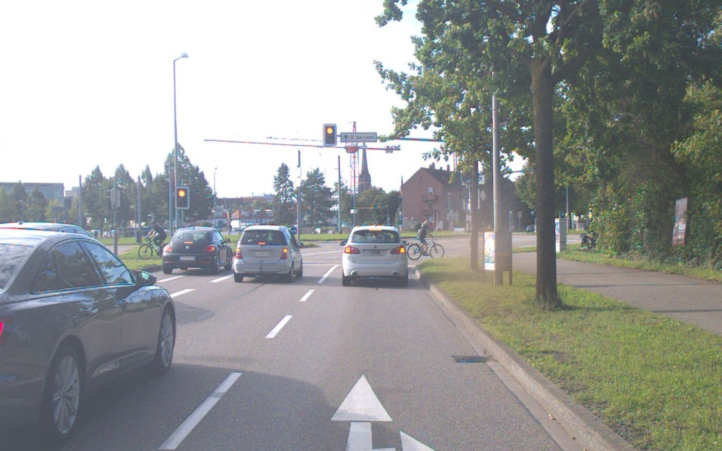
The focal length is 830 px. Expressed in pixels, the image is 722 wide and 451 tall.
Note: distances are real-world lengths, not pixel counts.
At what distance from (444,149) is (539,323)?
11.6m

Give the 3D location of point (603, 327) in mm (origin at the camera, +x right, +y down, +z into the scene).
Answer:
(3479, 1395, 11812)

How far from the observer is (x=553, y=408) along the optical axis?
718 centimetres

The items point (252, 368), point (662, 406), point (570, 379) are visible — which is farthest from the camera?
point (252, 368)

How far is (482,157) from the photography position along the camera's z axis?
24027 mm

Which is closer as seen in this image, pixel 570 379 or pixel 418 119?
pixel 570 379

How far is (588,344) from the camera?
1001 cm

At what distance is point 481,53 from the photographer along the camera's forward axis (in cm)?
1492

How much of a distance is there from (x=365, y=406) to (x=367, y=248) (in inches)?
575

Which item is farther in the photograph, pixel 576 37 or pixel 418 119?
pixel 418 119

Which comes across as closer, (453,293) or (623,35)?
(623,35)

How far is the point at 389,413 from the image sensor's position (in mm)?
7146

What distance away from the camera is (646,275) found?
2039cm

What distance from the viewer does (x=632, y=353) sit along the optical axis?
377 inches

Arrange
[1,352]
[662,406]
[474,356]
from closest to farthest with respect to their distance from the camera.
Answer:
[1,352] → [662,406] → [474,356]

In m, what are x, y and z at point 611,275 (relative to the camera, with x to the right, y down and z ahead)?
(6.50, 1.22, 21.44)

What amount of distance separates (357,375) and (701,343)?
4.28m

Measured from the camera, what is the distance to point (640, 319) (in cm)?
1219

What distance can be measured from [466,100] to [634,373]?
15.3 meters

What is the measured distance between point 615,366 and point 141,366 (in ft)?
15.7

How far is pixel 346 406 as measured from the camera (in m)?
7.34

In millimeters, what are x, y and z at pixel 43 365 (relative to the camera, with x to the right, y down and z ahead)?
(-2067, 869, 5476)

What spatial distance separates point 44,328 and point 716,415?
478 cm
